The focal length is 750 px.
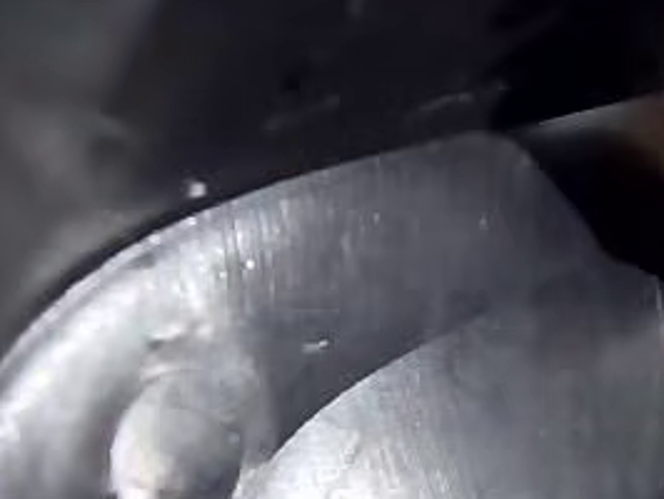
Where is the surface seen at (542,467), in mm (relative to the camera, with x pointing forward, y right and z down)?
(82, 23, 25)

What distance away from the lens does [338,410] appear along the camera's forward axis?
0.249 feet

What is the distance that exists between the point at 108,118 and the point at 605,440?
63 mm

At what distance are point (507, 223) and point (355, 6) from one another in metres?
0.031

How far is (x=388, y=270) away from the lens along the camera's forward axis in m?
0.078

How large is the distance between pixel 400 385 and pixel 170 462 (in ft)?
0.075

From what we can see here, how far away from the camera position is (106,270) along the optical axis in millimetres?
72

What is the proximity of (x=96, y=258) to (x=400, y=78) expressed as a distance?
3.1 cm

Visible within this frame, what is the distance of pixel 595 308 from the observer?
0.287 ft

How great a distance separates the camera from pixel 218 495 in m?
0.070

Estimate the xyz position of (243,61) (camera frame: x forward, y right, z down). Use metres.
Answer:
(0.064, -0.007, -0.015)

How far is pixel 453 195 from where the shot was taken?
3.17 inches

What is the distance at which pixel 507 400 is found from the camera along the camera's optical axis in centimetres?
8.2

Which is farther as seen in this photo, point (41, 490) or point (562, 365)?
point (562, 365)

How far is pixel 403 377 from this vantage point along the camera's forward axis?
0.260ft

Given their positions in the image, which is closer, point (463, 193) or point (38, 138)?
point (38, 138)

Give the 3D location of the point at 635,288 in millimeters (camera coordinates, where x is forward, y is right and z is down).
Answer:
(90, 38, 5)

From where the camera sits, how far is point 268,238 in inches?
3.00

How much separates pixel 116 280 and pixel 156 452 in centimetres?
1.5
